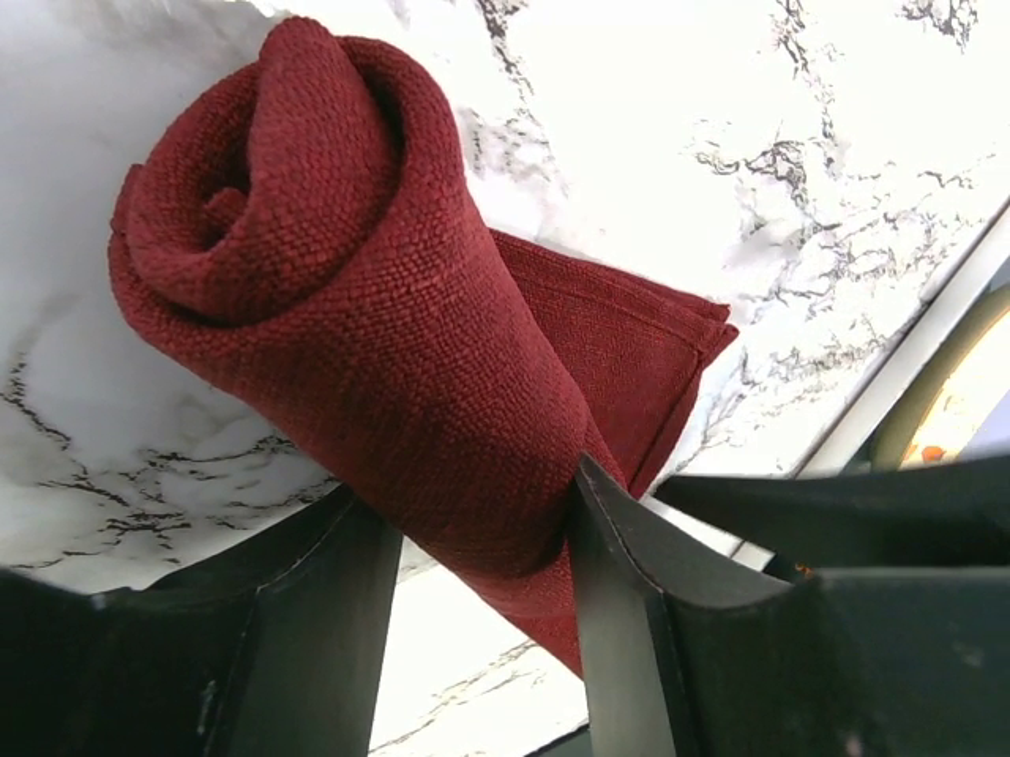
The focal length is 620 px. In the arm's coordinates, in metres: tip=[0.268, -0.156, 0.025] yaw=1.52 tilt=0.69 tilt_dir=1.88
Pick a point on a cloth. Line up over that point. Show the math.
Cloth: at (303, 251)
Going straight down, the gripper lands at: (482, 463)
Error right in the image ≈ -0.039 m
Error up in the image ≈ 0.074 m
Image right, in the arm's axes = (cos(yaw), sin(yaw)) = (cos(1.52), sin(1.52)) = (0.051, 0.999)
Image up, in the arm's axes = (-sin(yaw), cos(yaw)) = (-0.999, 0.051)
Move = error right × image right + error up × image up = -0.039 × (0.051, 0.999) + 0.074 × (-0.999, 0.051) = (-0.076, -0.035) m
Goal = tip + move = (0.268, -0.156) + (-0.076, -0.035) = (0.192, -0.191) m
Distance to move = √((-0.076)² + (-0.035)²) = 0.084 m
Lined up already (within 0.02 m)? 0.084 ≥ 0.02, so no
